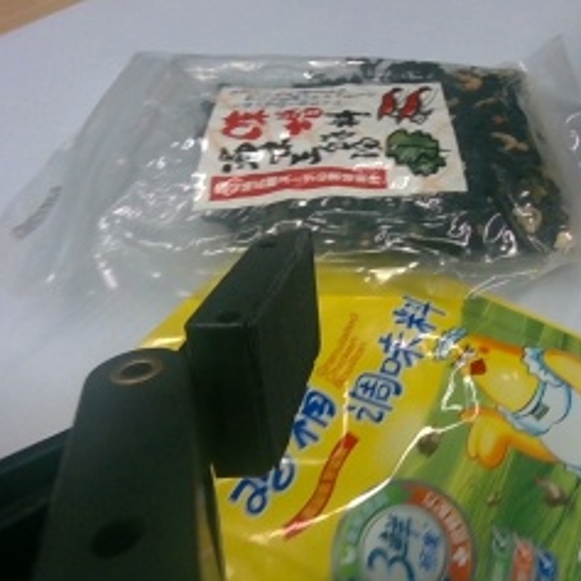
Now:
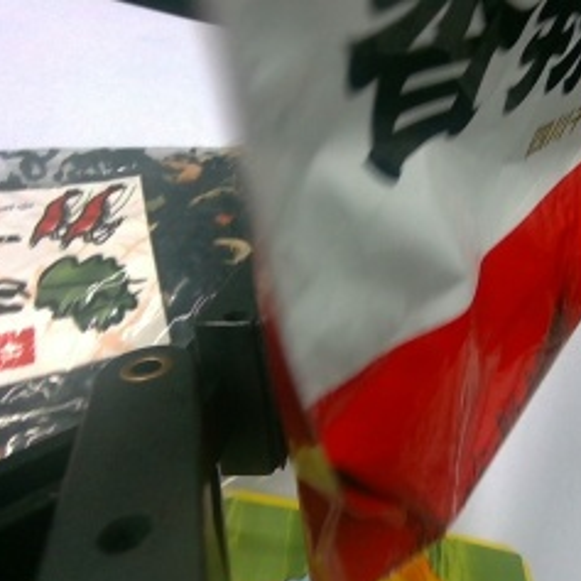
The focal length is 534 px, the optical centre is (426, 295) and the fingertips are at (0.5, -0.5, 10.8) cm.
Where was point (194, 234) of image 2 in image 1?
[479, 126]
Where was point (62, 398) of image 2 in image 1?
[404, 211]
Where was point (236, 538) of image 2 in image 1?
[489, 321]
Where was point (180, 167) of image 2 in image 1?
[466, 79]
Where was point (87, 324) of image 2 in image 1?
[416, 171]
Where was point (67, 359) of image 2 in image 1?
[405, 189]
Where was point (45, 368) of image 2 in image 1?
[393, 192]
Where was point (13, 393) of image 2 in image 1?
[377, 202]
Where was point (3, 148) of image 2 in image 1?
[350, 55]
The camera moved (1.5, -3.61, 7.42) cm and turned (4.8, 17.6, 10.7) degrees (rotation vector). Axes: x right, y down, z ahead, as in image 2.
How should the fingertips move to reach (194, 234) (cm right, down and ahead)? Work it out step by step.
Match in image 1: (479, 126)
Lens distortion: small
Corrected for the turn = (479, 126) rotated by (-4.8, -17.6, -10.7) degrees = (286, 179)
Shift in x = 286 − 194 = 92 px
Pixels from centre = 286 − 426 = -140 px
Depth = (focal length × move right − pixels from centre × move ahead) / shift = (534 × 1.5 − (-140) × 7.42) / 92 = (801 − (-1038.8)) / 92 = 1839.8 / 92 = 20.0 cm
Right of the camera = (x − centre x) × depth / focal length = (194 − 426) × 20.0 / 534 = -8.7 cm
Down from the camera = (y − centre y) × depth / focal length = (234 − 295) × 20.0 / 534 = -2.3 cm
Offset = (right, down, depth) − fingertips = (-8.7, -2.3, 20.0) − (0.5, -0.5, 10.8) = (-9.2, -1.8, 9.2) cm
Between the fingers? no
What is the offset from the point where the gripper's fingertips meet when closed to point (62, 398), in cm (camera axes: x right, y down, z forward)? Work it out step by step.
Match in image 1: (404, 211)
Lens distortion: small
Corrected for the turn = (404, 211) rotated by (-4.8, -17.6, -10.7) degrees = (222, 274)
Shift in x = 222 − 62 = 160 px
Pixels from centre = 222 − 426 = -204 px
Depth = (focal length × move right − pixels from centre × move ahead) / shift = (534 × 1.5 − (-204) × 7.42) / 160 = (801 − (-1513.68)) / 160 = 2314.68 / 160 = 14.5 cm
Right of the camera = (x − centre x) × depth / focal length = (62 − 426) × 14.5 / 534 = -9.9 cm
Down from the camera = (y − centre y) × depth / focal length = (398 − 295) × 14.5 / 534 = 2.8 cm
Offset = (right, down, depth) − fingertips = (-9.9, 2.8, 14.5) − (0.5, -0.5, 10.8) = (-10.4, 3.3, 3.7) cm
Between the fingers? no
